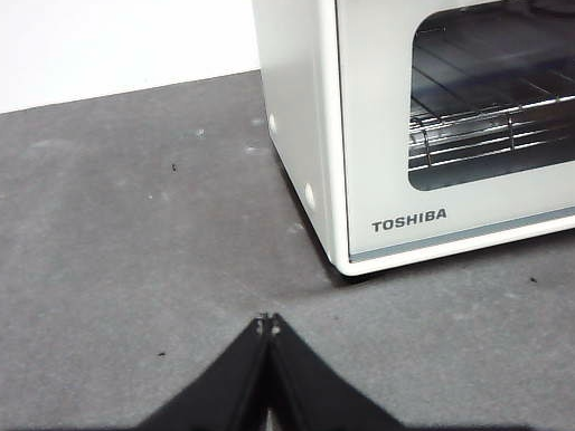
depth to the surface at x=150, y=130 = 566 mm.
depth reading for the surface at x=474, y=237 = 283 mm.
the surface at x=377, y=165 distance from viewpoint = 250 mm.
